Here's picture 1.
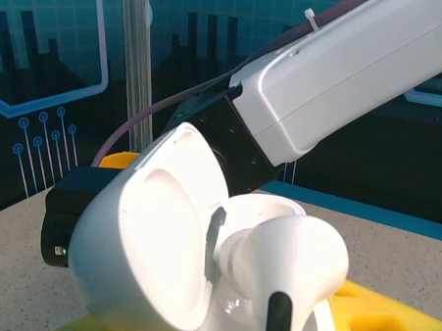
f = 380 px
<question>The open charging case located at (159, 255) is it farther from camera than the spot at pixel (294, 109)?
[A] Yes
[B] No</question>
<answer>B</answer>
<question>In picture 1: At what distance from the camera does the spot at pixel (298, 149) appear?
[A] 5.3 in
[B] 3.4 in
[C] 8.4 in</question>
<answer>C</answer>
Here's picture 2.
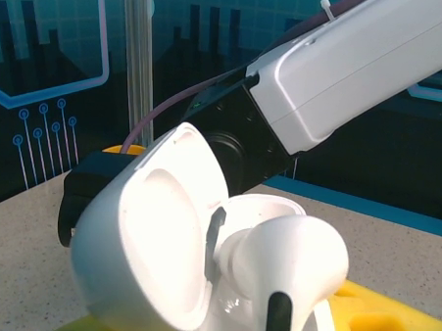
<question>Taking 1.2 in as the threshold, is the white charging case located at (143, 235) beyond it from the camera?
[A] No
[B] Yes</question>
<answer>B</answer>
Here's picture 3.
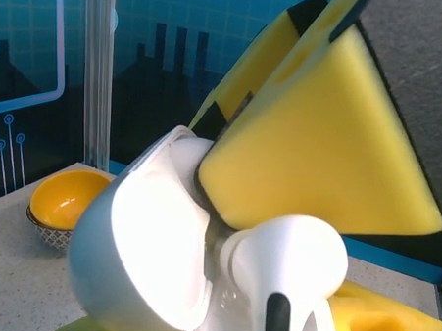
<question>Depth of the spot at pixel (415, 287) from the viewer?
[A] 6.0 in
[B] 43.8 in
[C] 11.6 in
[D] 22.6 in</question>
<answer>D</answer>
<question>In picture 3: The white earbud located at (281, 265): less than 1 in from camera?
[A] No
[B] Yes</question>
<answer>A</answer>
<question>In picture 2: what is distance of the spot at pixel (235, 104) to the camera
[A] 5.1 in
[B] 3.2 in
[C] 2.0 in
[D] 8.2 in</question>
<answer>D</answer>
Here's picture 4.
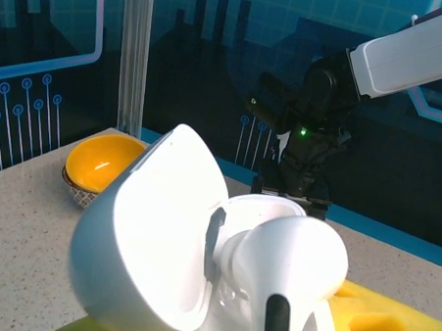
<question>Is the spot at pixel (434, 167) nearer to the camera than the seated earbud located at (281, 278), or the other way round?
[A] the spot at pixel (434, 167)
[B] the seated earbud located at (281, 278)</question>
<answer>B</answer>
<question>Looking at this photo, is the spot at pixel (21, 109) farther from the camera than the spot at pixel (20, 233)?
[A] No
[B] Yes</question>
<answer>B</answer>
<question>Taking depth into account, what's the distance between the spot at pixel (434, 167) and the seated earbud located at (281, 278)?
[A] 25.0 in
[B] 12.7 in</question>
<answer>A</answer>
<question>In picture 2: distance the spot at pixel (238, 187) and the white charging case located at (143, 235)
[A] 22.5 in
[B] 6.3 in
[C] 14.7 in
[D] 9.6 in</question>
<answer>B</answer>
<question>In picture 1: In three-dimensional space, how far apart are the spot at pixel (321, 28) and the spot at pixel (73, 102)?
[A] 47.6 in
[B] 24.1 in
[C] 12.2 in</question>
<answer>B</answer>
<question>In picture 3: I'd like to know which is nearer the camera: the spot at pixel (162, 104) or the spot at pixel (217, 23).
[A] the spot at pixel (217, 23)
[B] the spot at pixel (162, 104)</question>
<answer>A</answer>
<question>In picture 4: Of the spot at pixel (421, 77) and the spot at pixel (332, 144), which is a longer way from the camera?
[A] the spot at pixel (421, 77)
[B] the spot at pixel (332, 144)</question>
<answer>B</answer>
